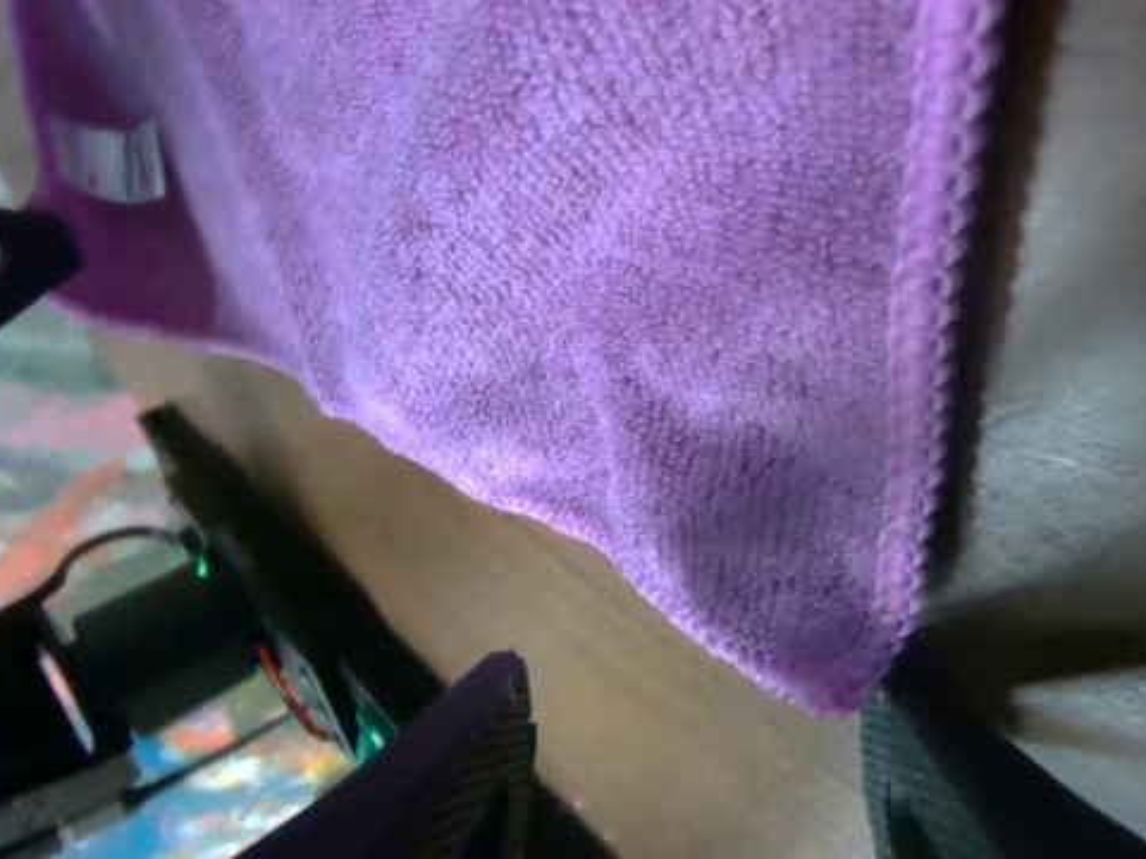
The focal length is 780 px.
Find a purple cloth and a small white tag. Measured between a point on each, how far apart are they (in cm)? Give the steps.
Purple cloth: at (574, 225), depth ≈ 9.6 cm
Small white tag: at (108, 156), depth ≈ 21.2 cm
Offset across the image ≈ 15.5 cm
Depth offset = 21.2 - 9.6 = 11.6 cm
Straight-line distance = √(offset across the image² + depth offset²) = √(15.5² + 11.6²) = 19.4 cm
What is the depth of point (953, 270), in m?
0.064
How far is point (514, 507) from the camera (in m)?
0.137
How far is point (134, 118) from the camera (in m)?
0.211
